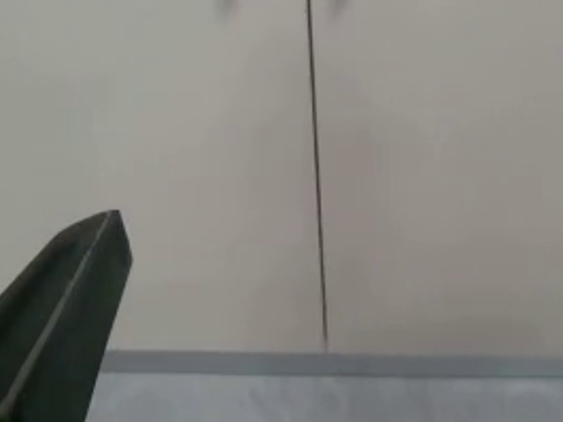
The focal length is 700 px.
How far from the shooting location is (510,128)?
55.6 centimetres

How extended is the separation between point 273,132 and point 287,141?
1.4 centimetres

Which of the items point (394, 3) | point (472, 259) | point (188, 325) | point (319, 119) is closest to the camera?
point (394, 3)

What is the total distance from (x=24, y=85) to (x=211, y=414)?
0.440m

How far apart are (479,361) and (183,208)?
16.54 inches

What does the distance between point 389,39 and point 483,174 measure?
152mm

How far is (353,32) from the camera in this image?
0.517 meters

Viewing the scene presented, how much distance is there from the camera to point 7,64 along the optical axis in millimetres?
562

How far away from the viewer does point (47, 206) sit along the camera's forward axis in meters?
0.650

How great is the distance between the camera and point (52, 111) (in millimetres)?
584

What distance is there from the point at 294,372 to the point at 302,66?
0.437 m

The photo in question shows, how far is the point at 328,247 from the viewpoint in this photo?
65.5cm

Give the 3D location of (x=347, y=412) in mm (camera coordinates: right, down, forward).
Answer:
(81, 243, 803)

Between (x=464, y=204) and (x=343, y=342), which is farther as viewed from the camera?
(x=343, y=342)

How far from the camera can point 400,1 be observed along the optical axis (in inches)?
19.64

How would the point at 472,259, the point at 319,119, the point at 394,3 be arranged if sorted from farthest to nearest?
the point at 472,259 → the point at 319,119 → the point at 394,3

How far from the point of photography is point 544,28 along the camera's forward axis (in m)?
0.500

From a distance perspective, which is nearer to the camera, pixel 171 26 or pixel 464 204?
pixel 171 26

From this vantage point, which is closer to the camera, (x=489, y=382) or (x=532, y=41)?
(x=532, y=41)

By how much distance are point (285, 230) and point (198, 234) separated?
8.3 cm

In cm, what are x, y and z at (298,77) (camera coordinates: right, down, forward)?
(1.6, -10.4, 54.5)

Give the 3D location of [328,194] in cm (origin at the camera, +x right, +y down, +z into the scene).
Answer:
(4.4, -1.4, 61.5)

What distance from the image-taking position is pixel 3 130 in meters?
0.601
